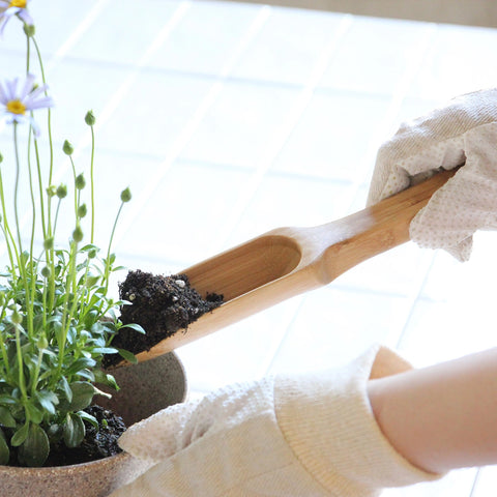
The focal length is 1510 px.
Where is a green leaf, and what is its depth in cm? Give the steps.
Location: (34, 447)
Edge pixels: (31, 466), (38, 426)
Span in the image = √((38 - 31)² + (466 - 426)²) = 41 px
Actual span ≈ 2.3 cm
Depth = focal length · actual span / span in the image = 1510 · 2.3 / 41 = 84.7 cm
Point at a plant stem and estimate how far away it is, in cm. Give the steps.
Location: (20, 238)
Edge pixels: (13, 124), (30, 335)
Span in the image = √((30 - 13)² + (335 - 124)²) = 212 px
Actual span ≈ 11.6 cm
Depth = focal length · actual span / span in the image = 1510 · 11.6 / 212 = 82.6 cm
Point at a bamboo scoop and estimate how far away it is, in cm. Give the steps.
Location: (295, 260)
Edge pixels: (137, 356), (454, 173)
Span in the image = √((454 - 137)² + (356 - 173)²) = 366 px
Actual span ≈ 23.5 cm
Depth = focal length · actual span / span in the image = 1510 · 23.5 / 366 = 97.0 cm
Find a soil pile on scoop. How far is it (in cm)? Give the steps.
Location: (158, 309)
Edge pixels: (112, 341), (222, 295)
Span in the image = √((222 - 112)² + (341 - 295)²) = 119 px
Actual span ≈ 7.2 cm
Depth = focal length · actual span / span in the image = 1510 · 7.2 / 119 = 91.4 cm
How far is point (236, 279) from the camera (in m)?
0.981
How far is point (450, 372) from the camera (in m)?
0.790
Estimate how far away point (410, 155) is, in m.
0.984
